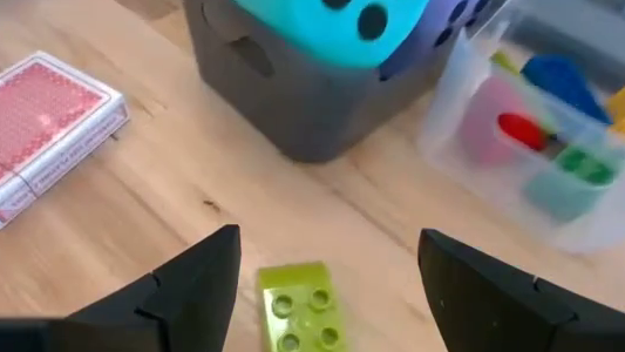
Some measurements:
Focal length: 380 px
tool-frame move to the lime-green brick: 0.009 m to the left, 0.054 m down, 0.033 m forward
